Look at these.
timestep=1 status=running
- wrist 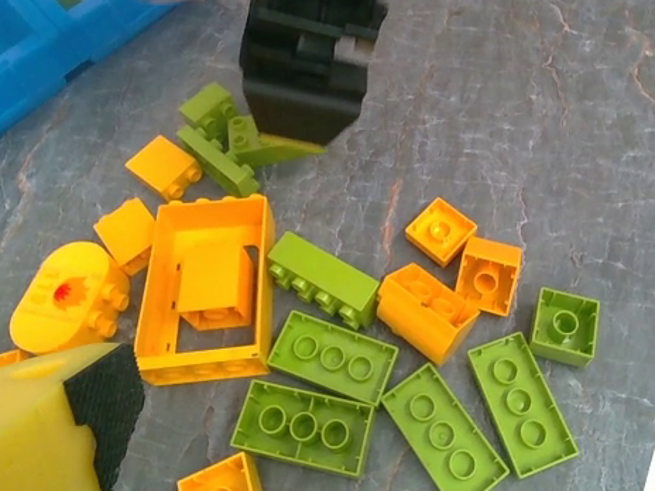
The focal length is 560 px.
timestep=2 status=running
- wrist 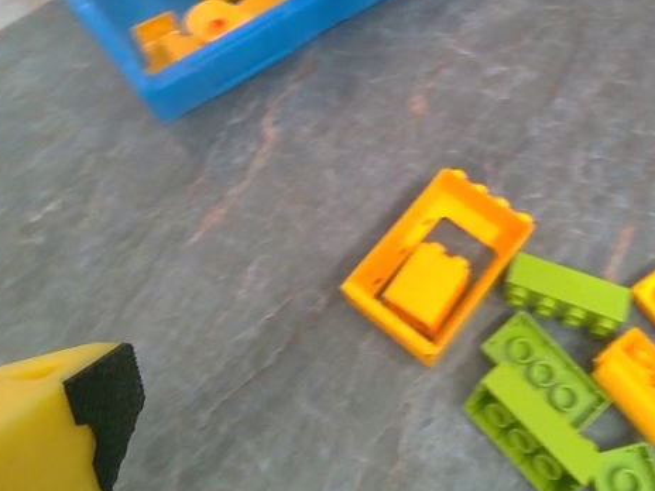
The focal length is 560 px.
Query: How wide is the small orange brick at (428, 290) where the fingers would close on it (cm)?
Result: 3.7 cm
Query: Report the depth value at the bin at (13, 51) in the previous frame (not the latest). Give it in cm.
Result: 37.8 cm
